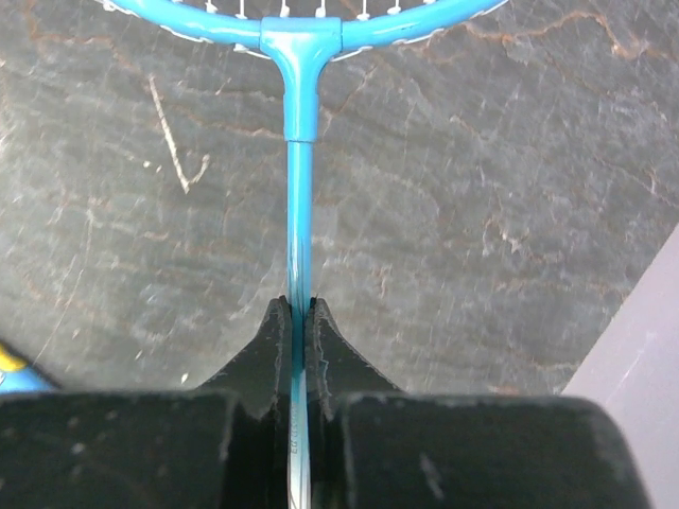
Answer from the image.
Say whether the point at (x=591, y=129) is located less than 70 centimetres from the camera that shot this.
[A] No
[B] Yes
[B]
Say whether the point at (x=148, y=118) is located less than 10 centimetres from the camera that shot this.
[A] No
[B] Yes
[A]
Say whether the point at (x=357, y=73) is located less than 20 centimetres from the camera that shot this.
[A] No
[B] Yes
[A]
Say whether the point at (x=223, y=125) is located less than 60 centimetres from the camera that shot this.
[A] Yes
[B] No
[A]
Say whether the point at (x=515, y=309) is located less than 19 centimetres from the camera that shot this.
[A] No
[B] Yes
[A]
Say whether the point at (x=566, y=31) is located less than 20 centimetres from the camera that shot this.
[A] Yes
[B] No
[B]
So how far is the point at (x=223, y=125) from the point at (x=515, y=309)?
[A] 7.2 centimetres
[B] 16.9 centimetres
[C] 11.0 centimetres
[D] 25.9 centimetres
[D]
